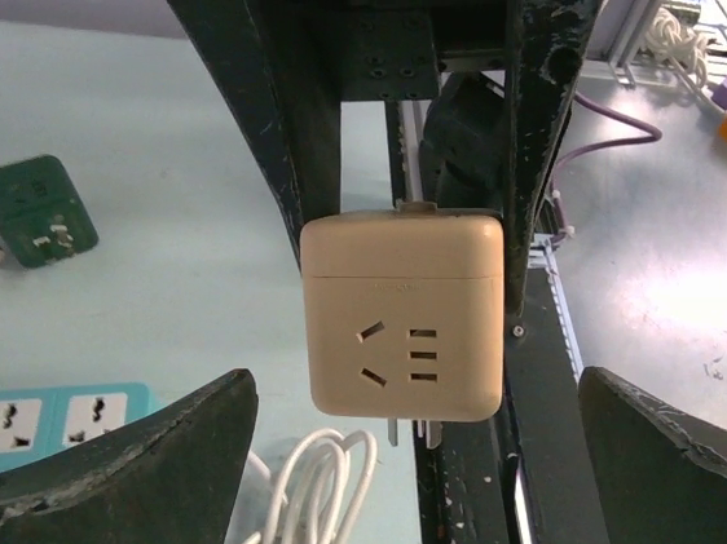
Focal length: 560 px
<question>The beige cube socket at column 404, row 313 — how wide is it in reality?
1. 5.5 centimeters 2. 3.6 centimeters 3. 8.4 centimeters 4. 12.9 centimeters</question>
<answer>1</answer>
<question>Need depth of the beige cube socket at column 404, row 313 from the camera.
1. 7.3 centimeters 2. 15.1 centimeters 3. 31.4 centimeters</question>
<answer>2</answer>
